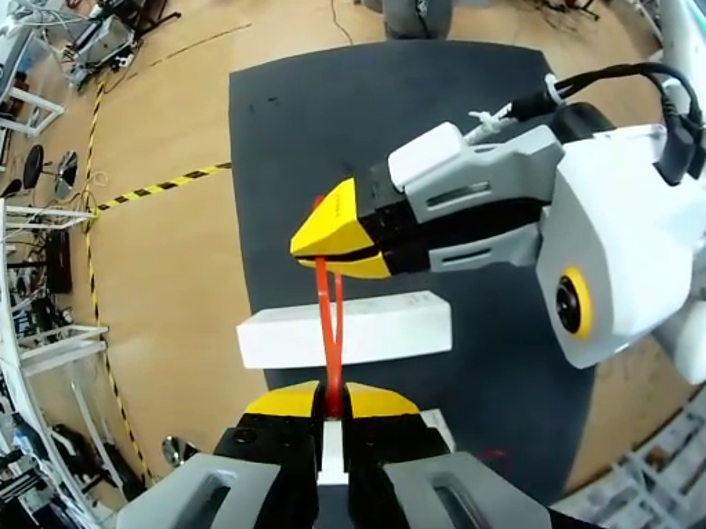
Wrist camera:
Say whether the surface at (178, 239) is located less than 210 cm from the camera that shot this.

Yes.

Estimate the true distance between the surface at (375, 410) and the surface at (221, 86).

Around 163.9 cm.

How far is the surface at (252, 108) from the surface at (97, 169)?

Around 169.1 cm.

How far into the scene is the surface at (375, 410), counting from the camera?

Around 9.4 cm.

Find the real distance, not the image one, between the surface at (178, 239) and the surface at (426, 102).

Around 129.6 cm.

Which one is closer to the lens, the surface at (420, 363) or the surface at (97, 169), in this image?

The surface at (420, 363).

camera to the surface at (221, 86) distance pls

Around 121.0 cm.

